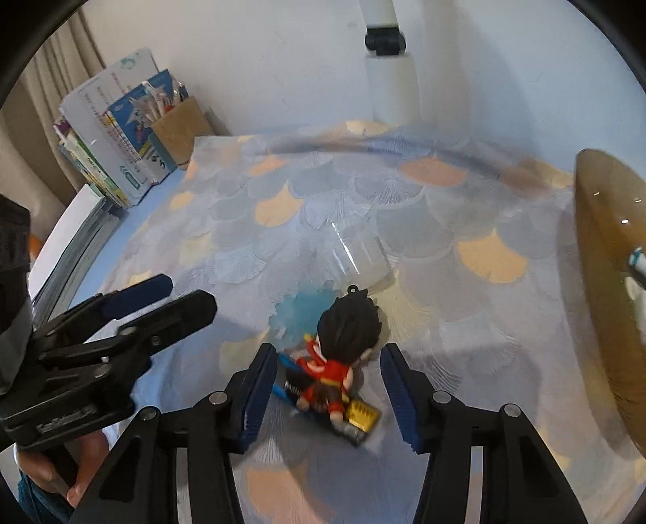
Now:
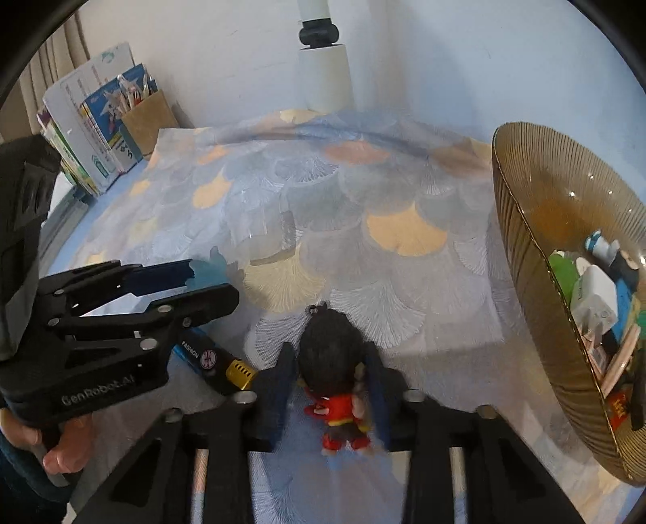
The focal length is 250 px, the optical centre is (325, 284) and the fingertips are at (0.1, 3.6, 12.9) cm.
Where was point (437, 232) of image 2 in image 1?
[518, 258]
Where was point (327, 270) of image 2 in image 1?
[430, 300]
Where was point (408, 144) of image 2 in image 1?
[481, 164]
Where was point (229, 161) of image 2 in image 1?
[293, 174]
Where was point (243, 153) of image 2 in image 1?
[307, 166]
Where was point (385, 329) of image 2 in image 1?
[490, 357]
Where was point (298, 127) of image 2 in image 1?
[370, 140]
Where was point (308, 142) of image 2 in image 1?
[380, 157]
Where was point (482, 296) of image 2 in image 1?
[558, 318]
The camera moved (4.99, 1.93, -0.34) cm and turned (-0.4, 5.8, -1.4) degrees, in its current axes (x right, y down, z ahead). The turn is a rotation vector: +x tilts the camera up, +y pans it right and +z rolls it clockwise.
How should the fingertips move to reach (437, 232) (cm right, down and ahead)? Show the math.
Match in image 1: (518, 258)
Lens distortion: too large to triangulate
Depth: about 16.1 cm
Right of the camera: about 7.9 cm
Down from the camera: about -3.6 cm
Offset = (right, down, depth) - fingertips = (7.9, -3.6, 16.1) - (0.1, 3.6, 12.9) = (7.8, -7.2, 3.2) cm
Would the fingertips close on that exact spot? no
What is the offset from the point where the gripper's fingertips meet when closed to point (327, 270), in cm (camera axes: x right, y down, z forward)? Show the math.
Match in image 1: (430, 300)
Lens distortion: too large to triangulate
Depth: about 15.7 cm
Right of the camera = (x - centre x) * depth / focal length = (327 - 325) * 15.7 / 250 = 0.1 cm
Down from the camera = (y - centre y) * depth / focal length = (270 - 284) * 15.7 / 250 = -0.9 cm
Offset = (right, down, depth) - fingertips = (0.1, -0.9, 15.7) - (0.1, 3.6, 12.9) = (0.0, -4.5, 2.8) cm
Would the fingertips close on that exact spot? no
